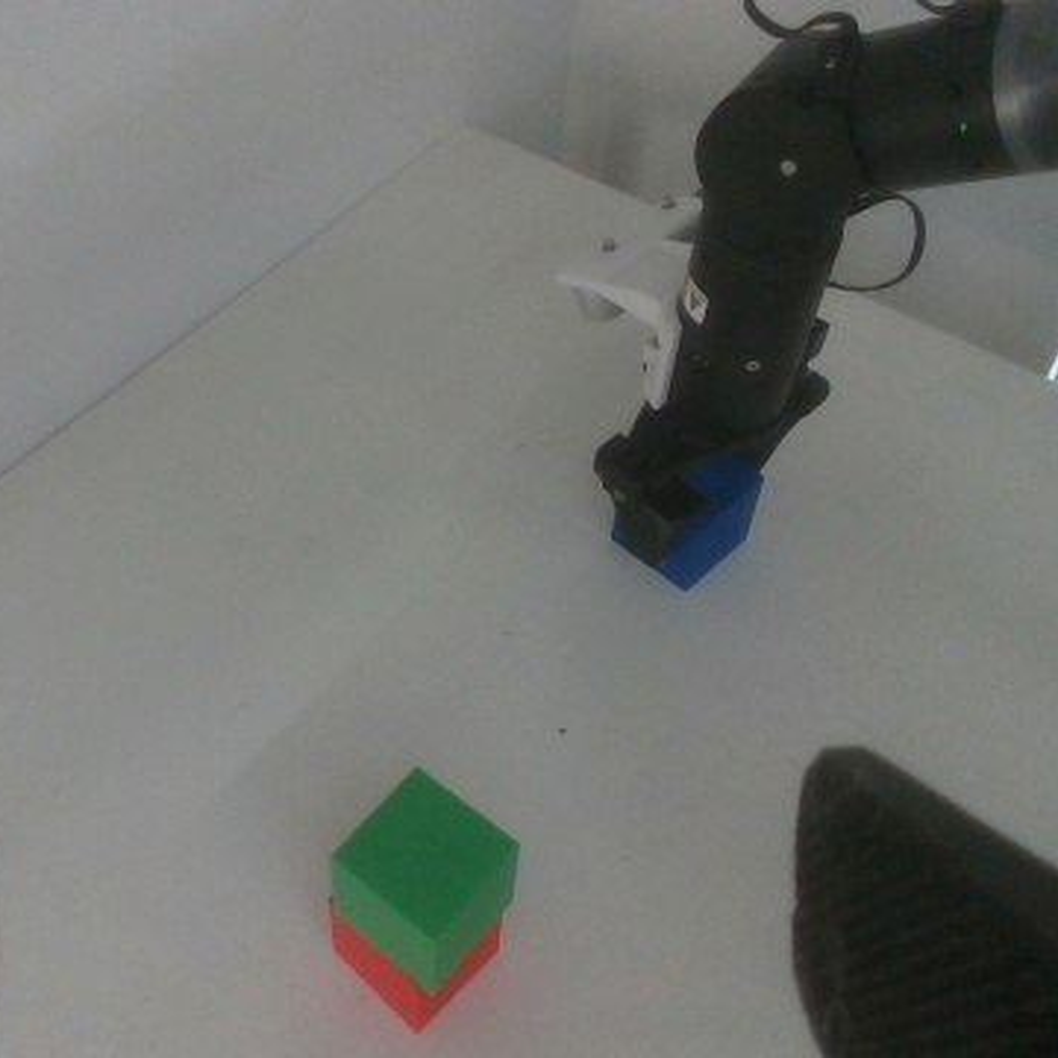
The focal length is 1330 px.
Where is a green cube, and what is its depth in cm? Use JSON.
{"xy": [424, 865], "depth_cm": 48.0}
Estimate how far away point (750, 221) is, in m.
0.50
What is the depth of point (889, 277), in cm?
96.0
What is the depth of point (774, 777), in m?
0.62
